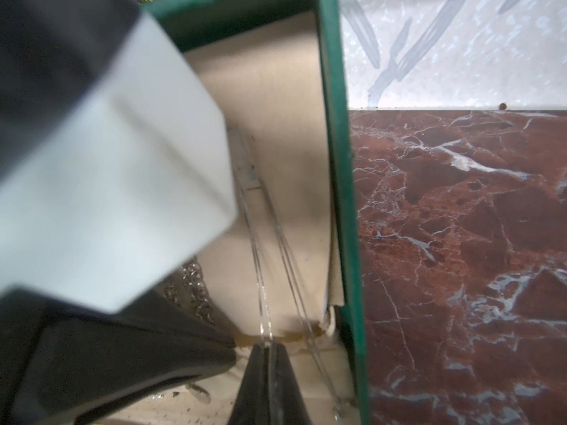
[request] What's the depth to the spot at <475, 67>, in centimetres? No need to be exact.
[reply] approximately 34 cm
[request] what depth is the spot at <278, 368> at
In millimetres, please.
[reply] approximately 78 mm
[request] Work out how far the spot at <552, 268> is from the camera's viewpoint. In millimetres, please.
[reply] approximately 201 mm
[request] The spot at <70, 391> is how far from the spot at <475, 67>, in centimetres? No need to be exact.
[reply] approximately 47 cm
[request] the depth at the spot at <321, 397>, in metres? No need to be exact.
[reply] approximately 0.11 m
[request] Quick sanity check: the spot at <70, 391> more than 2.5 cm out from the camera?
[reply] yes
